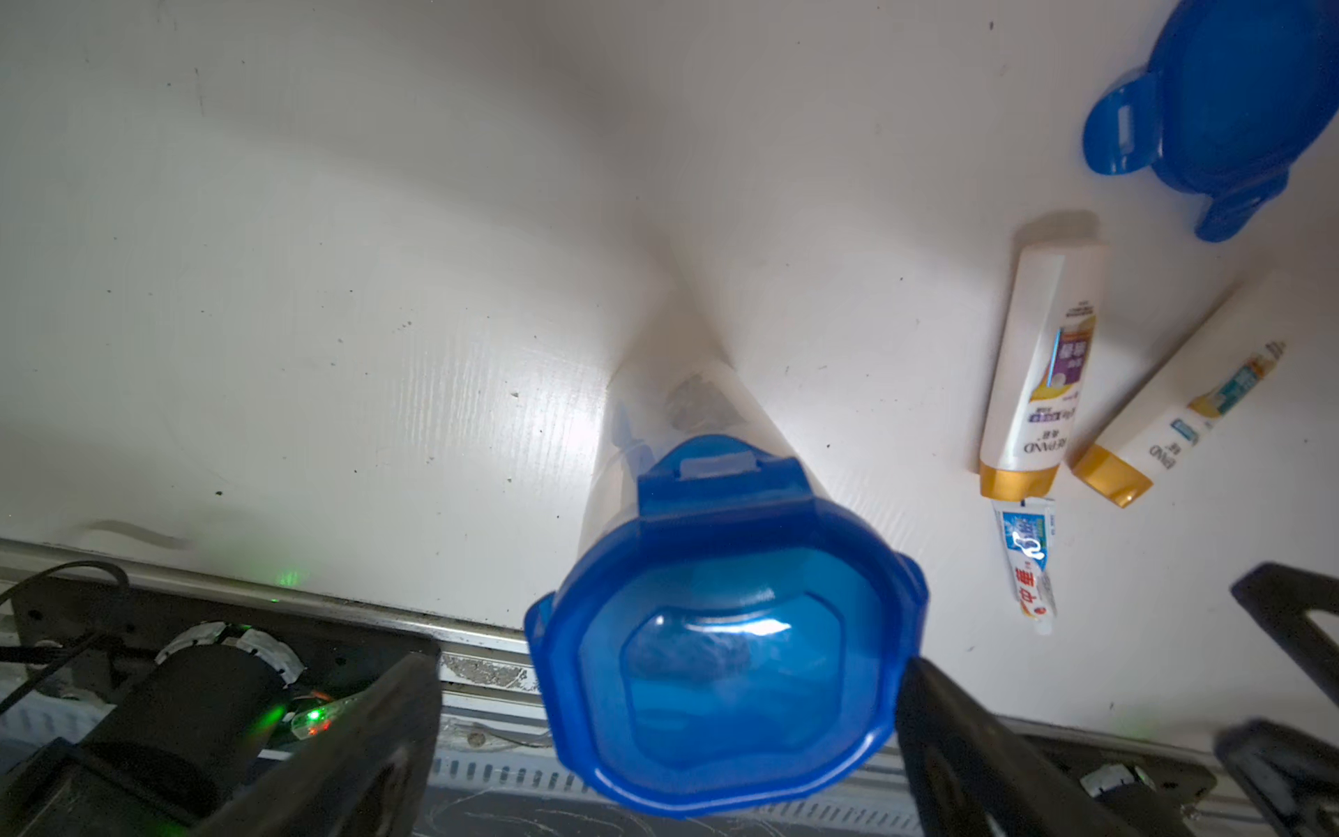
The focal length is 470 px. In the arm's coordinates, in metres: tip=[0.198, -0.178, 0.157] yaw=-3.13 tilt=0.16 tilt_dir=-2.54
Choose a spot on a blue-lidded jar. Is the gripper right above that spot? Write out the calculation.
Blue-lidded jar: pixel (722, 637)
Going straight down, the gripper lands at: (667, 681)
Error right in the picture ≈ 0.010 m
Error up in the picture ≈ 0.012 m
Picture right, in the arm's axes = (cos(yaw), sin(yaw)) = (cos(-3.13), sin(-3.13)) = (-1.000, -0.012)
Picture up, in the arm's axes = (-sin(yaw), cos(yaw)) = (0.012, -1.000)
Move = error right × picture right + error up × picture up = 0.010 × (-1.000, -0.012) + 0.012 × (0.012, -1.000) = (-0.010, -0.012) m
Goal = tip + move = (0.198, -0.178) + (-0.010, -0.012) = (0.188, -0.190) m
Length of the move = √((-0.010)² + (-0.012)²) = 0.016 m
Lined up (within 0.02 m)? 0.016 < 0.02, so yes
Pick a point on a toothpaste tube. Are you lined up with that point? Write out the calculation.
Toothpaste tube: pixel (1025, 518)
Going straight down, the gripper lands at: (667, 681)
Error right in the picture ≈ 0.217 m
Error up in the picture ≈ -0.064 m (measured in the arm's xy plane; from this camera angle, the point appears above the landing spot)
Picture right, in the arm's axes = (cos(yaw), sin(yaw)) = (cos(-3.13), sin(-3.13)) = (-1.000, -0.012)
Picture up, in the arm's axes = (-sin(yaw), cos(yaw)) = (0.012, -1.000)
Move = error right × picture right + error up × picture up = 0.217 × (-1.000, -0.012) + (-0.064) × (0.012, -1.000) = (-0.218, 0.061) m
Goal = tip + move = (0.198, -0.178) + (-0.218, 0.061) = (-0.020, -0.117) m
Length of the move = √((-0.218)² + 0.061²) = 0.226 m
Lined up (within 0.02 m)? 0.226 ≥ 0.02, so no
